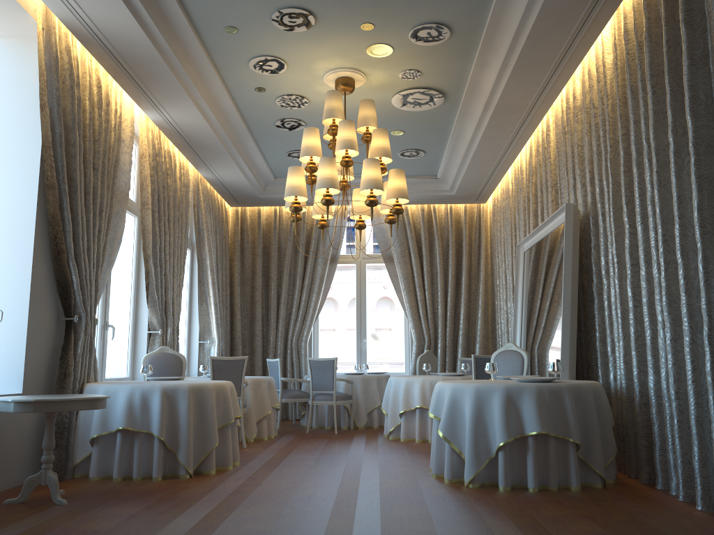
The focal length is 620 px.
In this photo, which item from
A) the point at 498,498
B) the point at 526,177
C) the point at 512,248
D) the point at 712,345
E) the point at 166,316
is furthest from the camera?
the point at 512,248

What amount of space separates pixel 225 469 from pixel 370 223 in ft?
44.5

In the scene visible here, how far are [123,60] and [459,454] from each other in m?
5.02

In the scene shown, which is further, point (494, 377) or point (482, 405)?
point (494, 377)

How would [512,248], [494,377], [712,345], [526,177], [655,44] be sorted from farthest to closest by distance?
[512,248]
[526,177]
[494,377]
[655,44]
[712,345]

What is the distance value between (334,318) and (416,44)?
41.8 feet

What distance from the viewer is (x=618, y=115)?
5.60m

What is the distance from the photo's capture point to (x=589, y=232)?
6.38m

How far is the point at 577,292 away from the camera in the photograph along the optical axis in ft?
20.5

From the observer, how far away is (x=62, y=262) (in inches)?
226

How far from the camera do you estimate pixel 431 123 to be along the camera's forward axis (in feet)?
28.3

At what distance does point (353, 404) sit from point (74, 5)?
6526 millimetres

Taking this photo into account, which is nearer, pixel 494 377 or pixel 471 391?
pixel 471 391

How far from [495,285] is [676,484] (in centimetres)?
686

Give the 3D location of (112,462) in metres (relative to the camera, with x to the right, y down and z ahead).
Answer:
(-2.20, 1.75, 5.56)

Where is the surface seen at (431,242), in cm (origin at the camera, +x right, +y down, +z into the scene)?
(144, -49, 1200)

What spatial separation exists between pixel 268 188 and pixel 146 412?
6.39 m

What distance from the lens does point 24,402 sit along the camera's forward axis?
14.3 ft

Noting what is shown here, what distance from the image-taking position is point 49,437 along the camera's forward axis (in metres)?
4.66

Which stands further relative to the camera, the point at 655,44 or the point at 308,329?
the point at 308,329

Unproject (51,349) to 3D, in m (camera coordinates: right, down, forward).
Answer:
(-2.84, 0.76, 5.76)

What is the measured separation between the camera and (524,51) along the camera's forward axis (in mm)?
6136

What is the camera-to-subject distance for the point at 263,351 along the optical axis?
1179cm
